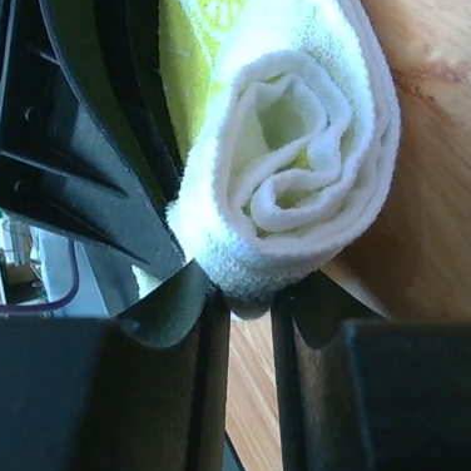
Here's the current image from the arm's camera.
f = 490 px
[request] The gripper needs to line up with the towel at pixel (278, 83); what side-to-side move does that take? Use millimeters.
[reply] 6 millimetres right
